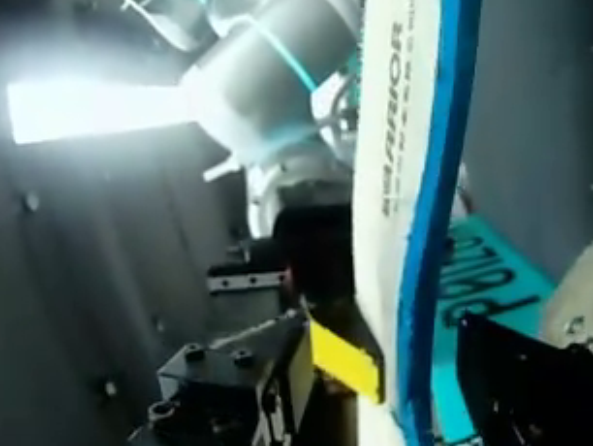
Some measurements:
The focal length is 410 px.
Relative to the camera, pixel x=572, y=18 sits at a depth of 8.0 inches.
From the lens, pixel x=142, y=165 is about 144.0 inches away.
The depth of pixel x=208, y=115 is 13.6 inches.
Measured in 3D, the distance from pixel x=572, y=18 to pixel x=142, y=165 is 151.4 inches.
